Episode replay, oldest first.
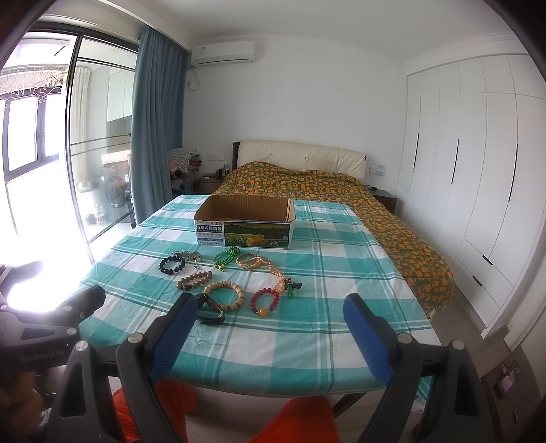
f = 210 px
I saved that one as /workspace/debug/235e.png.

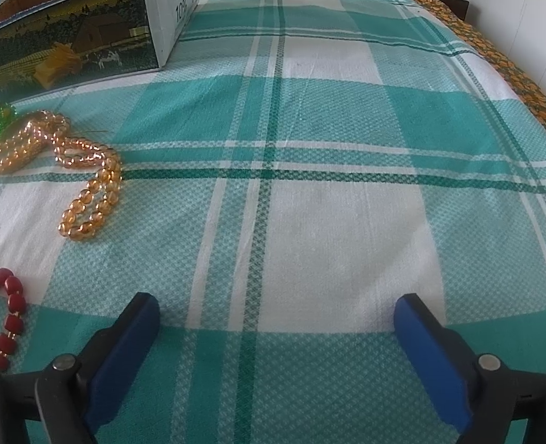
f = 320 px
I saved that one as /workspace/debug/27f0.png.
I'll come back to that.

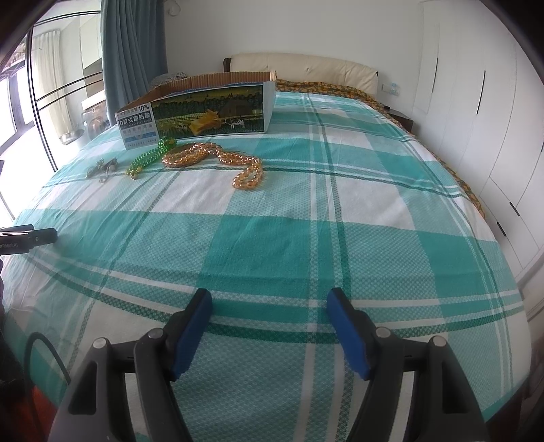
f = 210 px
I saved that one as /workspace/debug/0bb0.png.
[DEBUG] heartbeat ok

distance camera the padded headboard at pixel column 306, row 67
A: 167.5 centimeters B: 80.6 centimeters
A: 167.5 centimeters
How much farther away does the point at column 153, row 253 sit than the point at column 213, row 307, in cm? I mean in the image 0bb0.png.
2.8 centimeters
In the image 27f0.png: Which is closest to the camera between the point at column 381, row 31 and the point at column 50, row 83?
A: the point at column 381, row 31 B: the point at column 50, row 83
B: the point at column 50, row 83
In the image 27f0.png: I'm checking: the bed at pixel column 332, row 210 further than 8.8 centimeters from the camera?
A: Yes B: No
A: Yes
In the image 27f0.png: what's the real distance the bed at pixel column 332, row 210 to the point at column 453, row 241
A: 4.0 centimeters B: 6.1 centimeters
B: 6.1 centimeters
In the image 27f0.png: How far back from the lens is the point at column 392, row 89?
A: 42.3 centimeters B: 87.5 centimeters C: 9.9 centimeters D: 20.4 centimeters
D: 20.4 centimeters
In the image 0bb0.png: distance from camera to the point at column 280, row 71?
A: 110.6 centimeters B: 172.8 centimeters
B: 172.8 centimeters
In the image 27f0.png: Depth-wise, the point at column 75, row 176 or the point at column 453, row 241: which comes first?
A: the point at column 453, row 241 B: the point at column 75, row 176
A: the point at column 453, row 241
